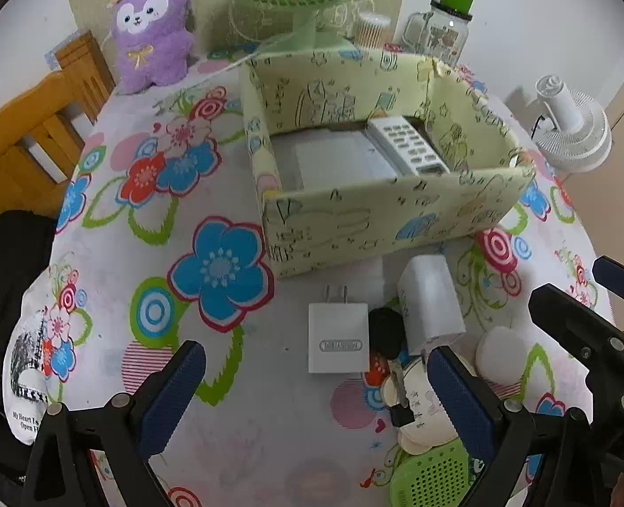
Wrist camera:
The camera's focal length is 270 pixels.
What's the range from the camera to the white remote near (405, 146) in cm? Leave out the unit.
23.1

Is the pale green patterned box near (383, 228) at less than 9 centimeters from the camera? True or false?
false

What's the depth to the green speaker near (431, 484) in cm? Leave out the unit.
13.1

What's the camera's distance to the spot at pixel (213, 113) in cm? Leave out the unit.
28.3

